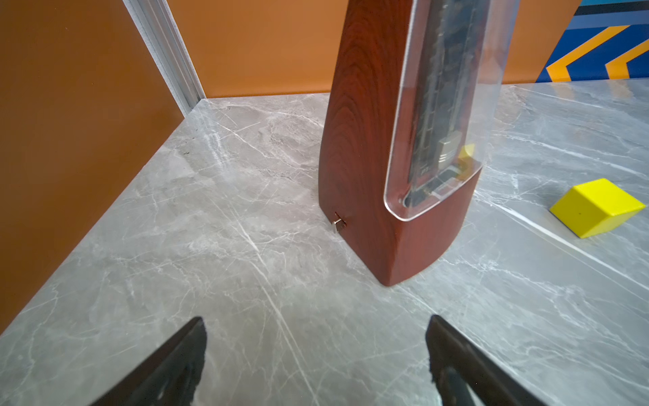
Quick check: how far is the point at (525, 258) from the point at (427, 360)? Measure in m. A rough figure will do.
Roughly 0.11 m.
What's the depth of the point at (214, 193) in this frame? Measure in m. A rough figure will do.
The camera is 0.25 m from the point at (214, 193).
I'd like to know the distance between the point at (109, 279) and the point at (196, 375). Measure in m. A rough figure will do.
Looks like 0.17 m.
